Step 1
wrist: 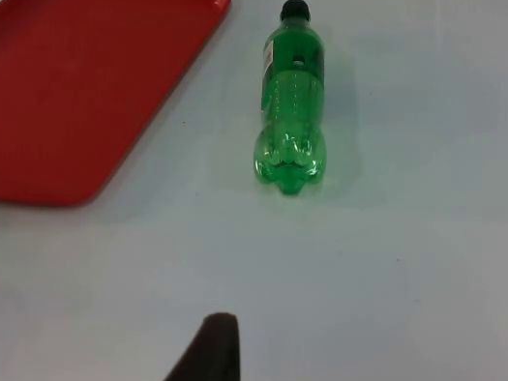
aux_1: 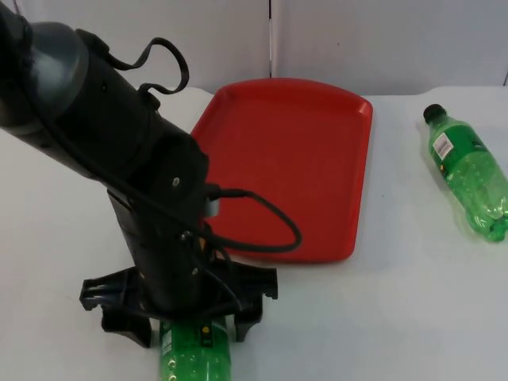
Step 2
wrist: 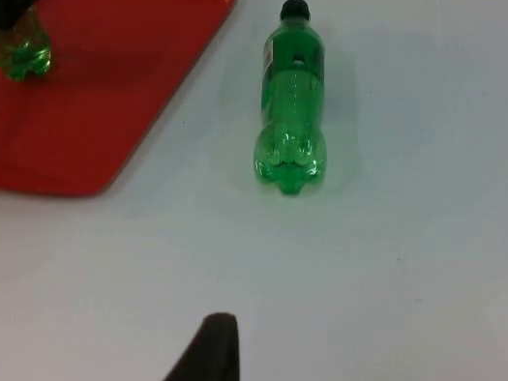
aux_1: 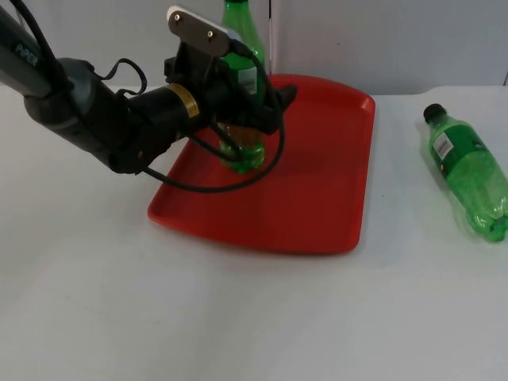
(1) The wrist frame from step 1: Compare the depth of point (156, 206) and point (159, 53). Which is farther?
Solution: point (159, 53)
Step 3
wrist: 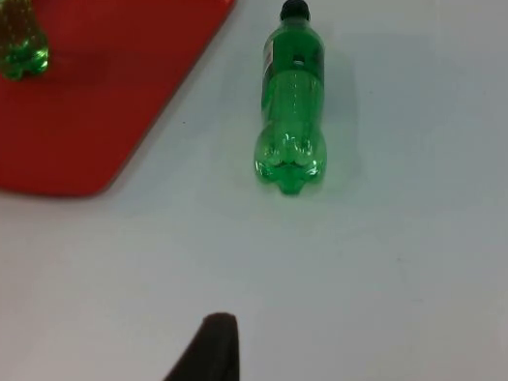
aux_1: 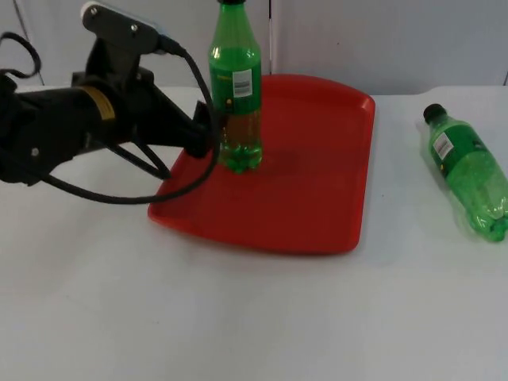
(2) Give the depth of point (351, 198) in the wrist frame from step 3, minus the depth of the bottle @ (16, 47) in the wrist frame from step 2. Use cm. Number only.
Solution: -10.2
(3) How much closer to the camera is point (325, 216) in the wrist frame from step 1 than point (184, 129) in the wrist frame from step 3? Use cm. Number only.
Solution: 7.9
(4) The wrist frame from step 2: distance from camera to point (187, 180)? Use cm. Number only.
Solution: 52.4
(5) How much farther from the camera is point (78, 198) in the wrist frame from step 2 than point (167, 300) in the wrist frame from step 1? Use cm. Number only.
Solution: 7.4
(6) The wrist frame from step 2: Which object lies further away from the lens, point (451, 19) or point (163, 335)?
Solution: point (451, 19)
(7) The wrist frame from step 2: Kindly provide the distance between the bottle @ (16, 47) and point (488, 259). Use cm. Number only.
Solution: 48.3
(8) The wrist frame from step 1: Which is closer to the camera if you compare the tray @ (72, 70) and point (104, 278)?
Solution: point (104, 278)
